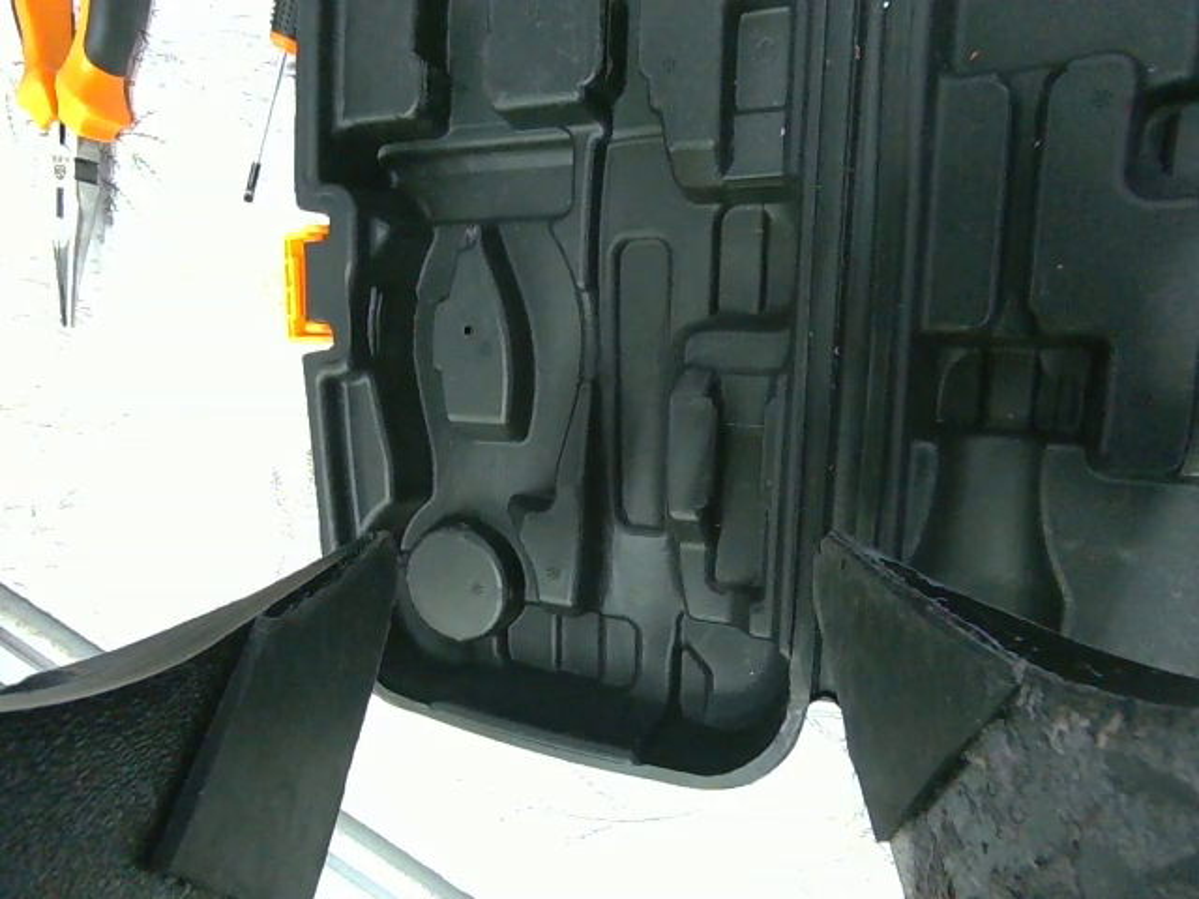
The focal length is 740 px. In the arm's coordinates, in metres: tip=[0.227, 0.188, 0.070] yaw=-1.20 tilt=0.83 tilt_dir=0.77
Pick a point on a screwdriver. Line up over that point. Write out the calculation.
Screwdriver: pixel (281, 32)
Going straight down, the gripper lands at: (664, 514)
Offset right in the picture: about -0.132 m
Offset up in the picture: about 0.143 m
Picture right, in the arm's axes = (cos(yaw), sin(yaw)) = (cos(-1.20), sin(-1.20)) = (0.362, -0.932)
Picture up, in the arm's axes = (-sin(yaw), cos(yaw)) = (0.932, 0.362)
Move = offset right * picture right + offset up * picture up = -0.132 * (0.362, -0.932) + 0.143 * (0.932, 0.362) = (0.085, 0.175) m
Goal = tip + move = (0.227, 0.188) + (0.085, 0.175) = (0.312, 0.363) m
Length of the move = sqrt(0.085^2 + 0.175^2) = 0.195 m
Lined up to begin with (within 0.02 m)? 0.195 >= 0.02, so no
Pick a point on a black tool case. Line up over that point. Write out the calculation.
Black tool case: pixel (694, 289)
Going straight down, the gripper lands at: (664, 514)
Offset right in the picture: about 0.002 m
Offset up in the picture: about 0.057 m
Picture right, in the arm's axes = (cos(yaw), sin(yaw)) = (cos(-1.20), sin(-1.20)) = (0.362, -0.932)
Picture up, in the arm's axes = (-sin(yaw), cos(yaw)) = (0.932, 0.362)
Move = offset right * picture right + offset up * picture up = 0.002 * (0.362, -0.932) + 0.057 * (0.932, 0.362) = (0.054, 0.019) m
Goal = tip + move = (0.227, 0.188) + (0.054, 0.019) = (0.281, 0.207) m
Length of the move = sqrt(0.054^2 + 0.019^2) = 0.057 m
Lined up to begin with (within 0.02 m)? 0.057 >= 0.02, so no
